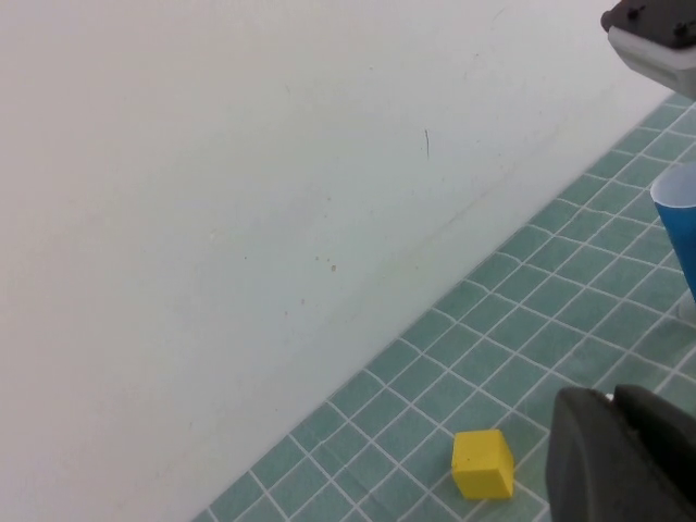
Looking through the camera, the spot at column 289, row 33 is about 54.4 centimetres away.
The camera depth at the spot at column 134, row 47 is 48.0 centimetres.
Weighing the spot at column 253, row 209 against the spot at column 655, row 196 for camera distance, the nearer is the spot at column 655, row 196.
The spot at column 547, row 385 has a depth from the camera of 55.9 centimetres.
From where the picture was taken, the spot at column 141, row 376 is about 55.5 centimetres away.
From the viewpoint of this photo, the spot at column 308, row 491 is 58.3 centimetres away.
